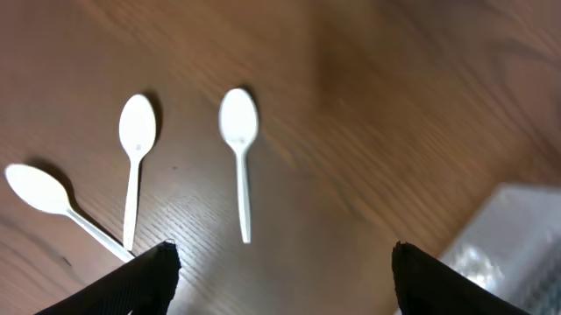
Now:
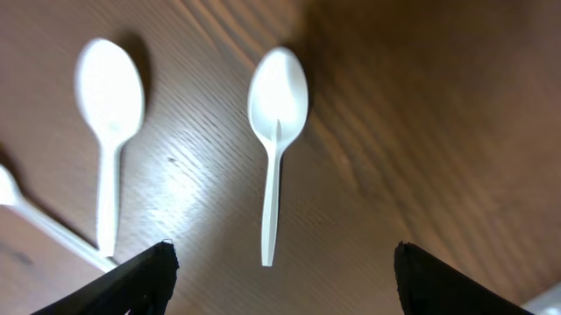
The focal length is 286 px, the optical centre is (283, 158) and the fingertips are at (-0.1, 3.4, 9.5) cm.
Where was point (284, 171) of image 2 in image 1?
[249, 165]
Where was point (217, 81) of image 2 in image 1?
[201, 114]
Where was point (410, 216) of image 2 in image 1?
[341, 189]
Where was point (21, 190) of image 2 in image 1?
[71, 201]
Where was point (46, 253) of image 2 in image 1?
[83, 254]
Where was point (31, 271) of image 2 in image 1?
[70, 272]
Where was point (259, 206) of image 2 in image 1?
[235, 194]
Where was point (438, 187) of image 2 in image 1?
[354, 165]
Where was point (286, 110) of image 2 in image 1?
[243, 124]
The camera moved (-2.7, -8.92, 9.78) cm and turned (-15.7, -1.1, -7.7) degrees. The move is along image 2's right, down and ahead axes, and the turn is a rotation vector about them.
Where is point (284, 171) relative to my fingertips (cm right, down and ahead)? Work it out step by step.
Same point in image 1: (249, 165)
Lens distortion: small
Without the rotation = (249, 165) rotated by (15.7, 1.1, 7.7) degrees = (258, 81)
Shift in y = 81 - 171 = -90 px
Pixels from centre = 81 - 158 = -77 px
Depth = (focal length * move down - pixels from centre * move ahead) / shift = (286 * (-8.92) - (-77) * 9.78) / (-90) = (-2551.12 - (-753.06)) / (-90) = -1798.06 / (-90) = 20.0 cm
Right of the camera = (x - centre x) * depth / focal length = (284 - 283) * 20.0 / 286 = 0.1 cm
Down from the camera = (y - centre y) * depth / focal length = (171 - 158) * 20.0 / 286 = 0.9 cm
Offset = (right, down, depth) - fingertips = (0.1, 0.9, 20.0) - (-0.1, 3.4, 9.5) = (0.2, -2.5, 10.5) cm
Would the fingertips close on that exact spot? no
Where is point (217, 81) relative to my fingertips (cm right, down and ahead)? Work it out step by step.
Same point in image 1: (201, 114)
Lens distortion: small
Without the rotation = (201, 114) rotated by (15.7, 1.1, 7.7) degrees = (213, 17)
Shift in y = 17 - 81 = -64 px
Pixels from centre = 17 - 158 = -141 px
Depth = (focal length * move down - pixels from centre * move ahead) / shift = (286 * (-8.92) - (-141) * 9.78) / (-64) = (-2551.12 - (-1378.98)) / (-64) = -1172.14 / (-64) = 18.3 cm
Right of the camera = (x - centre x) * depth / focal length = (217 - 283) * 18.3 / 286 = -4.2 cm
Down from the camera = (y - centre y) * depth / focal length = (81 - 158) * 18.3 / 286 = -4.9 cm
Offset = (right, down, depth) - fingertips = (-4.2, -4.9, 18.3) - (-0.1, 3.4, 9.5) = (-4.1, -8.3, 8.8) cm
Would the fingertips close on that exact spot? no
